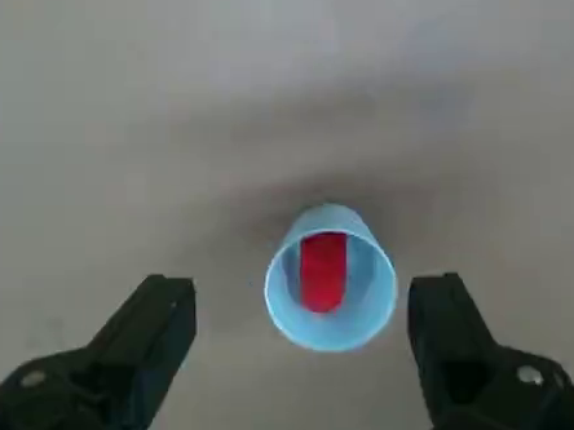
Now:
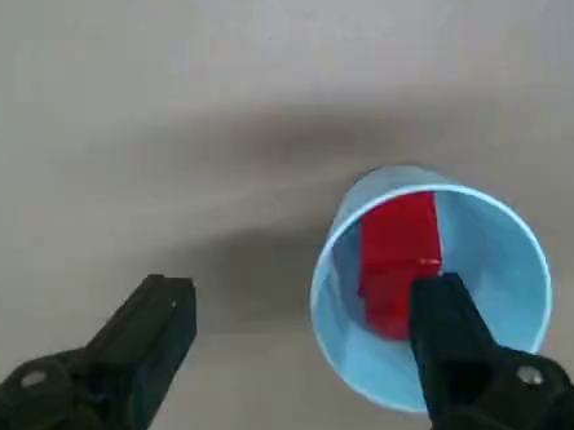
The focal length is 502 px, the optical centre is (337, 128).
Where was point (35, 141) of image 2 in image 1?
[95, 198]
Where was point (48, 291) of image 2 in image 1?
[108, 292]
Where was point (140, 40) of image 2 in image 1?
[159, 132]
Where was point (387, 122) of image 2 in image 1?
[319, 175]
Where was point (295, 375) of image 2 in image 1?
[270, 338]
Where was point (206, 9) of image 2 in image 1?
[200, 111]
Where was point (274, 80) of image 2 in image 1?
[246, 153]
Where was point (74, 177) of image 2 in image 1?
[121, 219]
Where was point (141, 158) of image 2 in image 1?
[164, 205]
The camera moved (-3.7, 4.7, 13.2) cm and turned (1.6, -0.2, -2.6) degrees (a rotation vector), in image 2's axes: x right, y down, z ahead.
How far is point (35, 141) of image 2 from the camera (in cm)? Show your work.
Match in image 1: (95, 198)
Lens distortion: small
Corrected for the turn = (95, 198) rotated by (-1.6, 0.2, 2.6) degrees = (93, 201)
Parallax in y = 201 − 141 = 60 px
Pixels from centre = 201 − 128 = 73 px
Depth = (focal length × move down − pixels from centre × move ahead) ÷ parallax = (502 × 4.7 − 73 × 13.2) ÷ 60 = (2359.4 − 963.6) ÷ 60 = 1395.8 ÷ 60 = 23.3 cm
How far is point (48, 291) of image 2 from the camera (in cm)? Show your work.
Match in image 1: (108, 292)
Lens distortion: small
Corrected for the turn = (108, 292) rotated by (-1.6, 0.2, 2.6) degrees = (100, 297)
Parallax in x = 100 − 48 = 52 px
Pixels from centre = 100 − 337 = -237 px
Depth = (focal length × move right − pixels from centre × move ahead) ÷ parallax = (502 × (-3.7) − (-237) × 13.2) ÷ 52 = (-1857.4 − (-3128.4)) ÷ 52 = 1271 ÷ 52 = 24.4 cm
